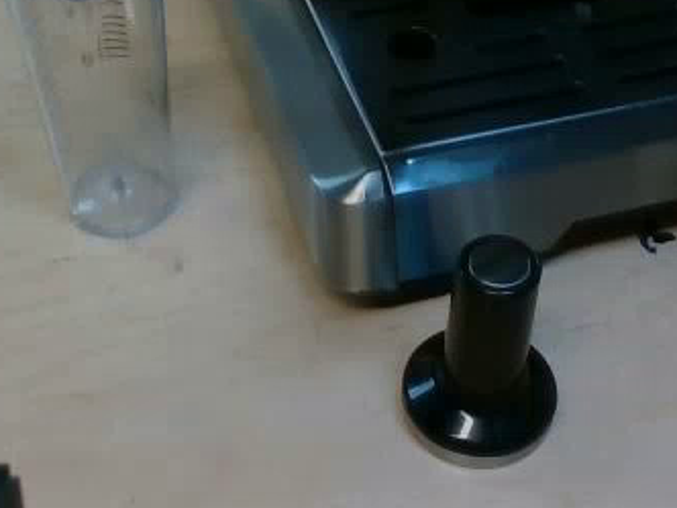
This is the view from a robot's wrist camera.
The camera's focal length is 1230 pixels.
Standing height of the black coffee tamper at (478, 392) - 3 inches
